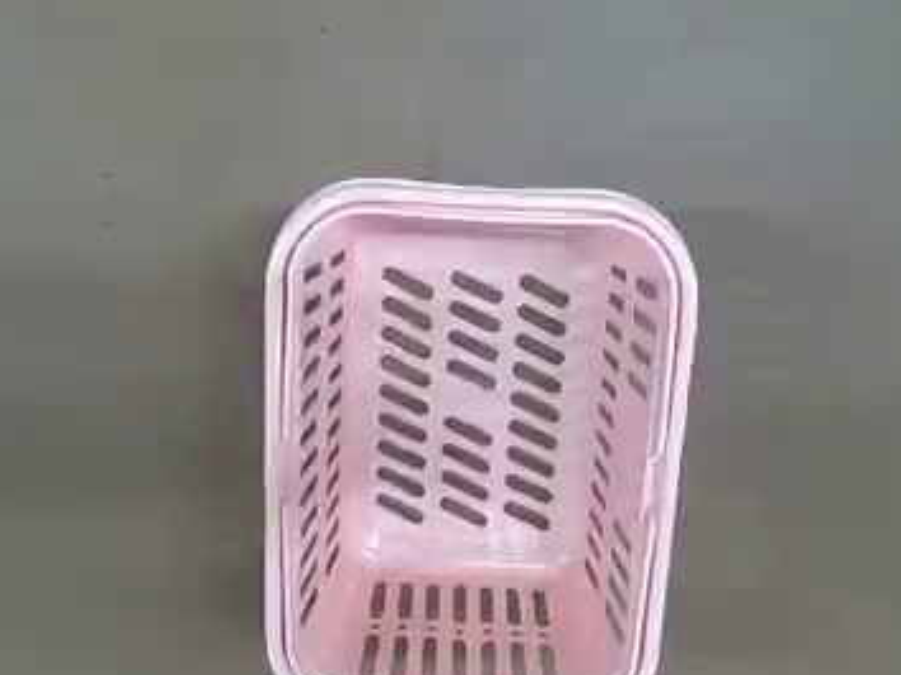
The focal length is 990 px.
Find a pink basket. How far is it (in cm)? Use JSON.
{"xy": [479, 347], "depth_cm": 61.4}
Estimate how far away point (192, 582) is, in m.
0.658
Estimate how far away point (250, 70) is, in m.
0.575
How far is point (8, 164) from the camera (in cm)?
59.0
